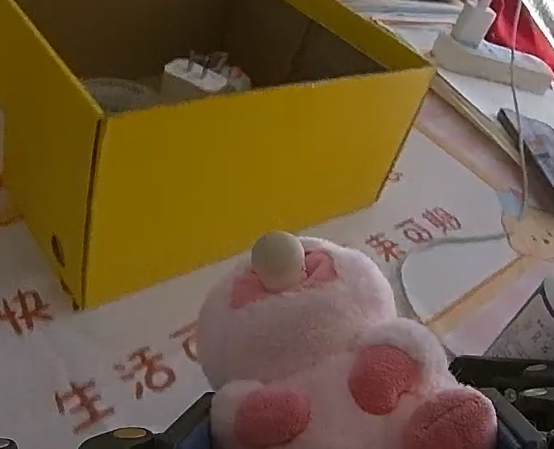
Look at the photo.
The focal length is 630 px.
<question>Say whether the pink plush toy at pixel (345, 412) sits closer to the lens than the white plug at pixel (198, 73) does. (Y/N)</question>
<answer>Y</answer>
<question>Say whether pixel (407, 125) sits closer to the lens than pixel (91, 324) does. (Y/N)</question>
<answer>N</answer>
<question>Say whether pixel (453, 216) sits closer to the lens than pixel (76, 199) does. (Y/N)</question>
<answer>N</answer>
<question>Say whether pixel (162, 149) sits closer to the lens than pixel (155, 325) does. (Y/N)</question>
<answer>Y</answer>
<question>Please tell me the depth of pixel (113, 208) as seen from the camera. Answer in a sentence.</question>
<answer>The camera is 28.4 centimeters from pixel (113, 208).</answer>
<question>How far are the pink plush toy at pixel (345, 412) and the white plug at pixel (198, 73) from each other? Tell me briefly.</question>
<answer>Best guess: 35.2 centimeters.</answer>
